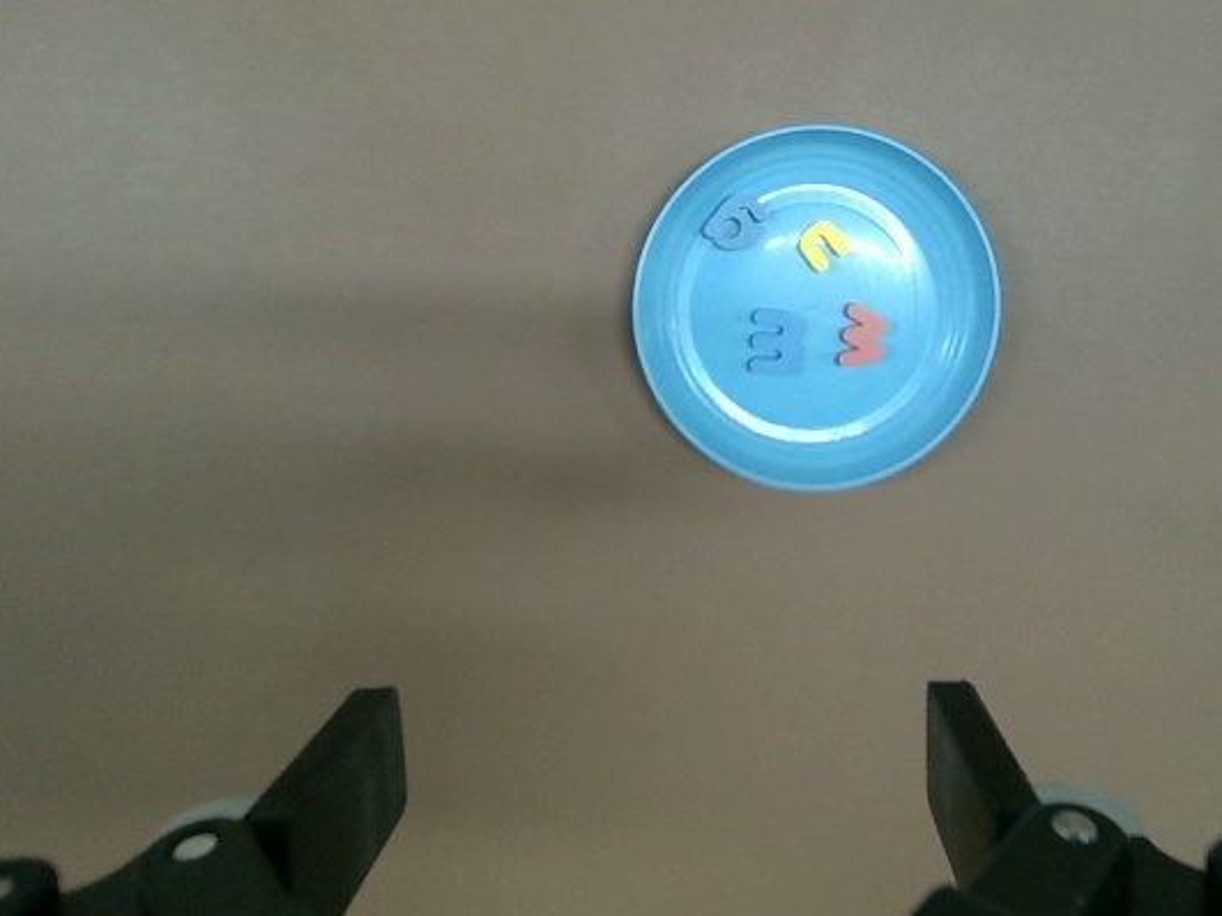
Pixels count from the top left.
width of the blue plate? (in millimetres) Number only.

197

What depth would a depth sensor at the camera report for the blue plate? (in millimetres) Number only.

497

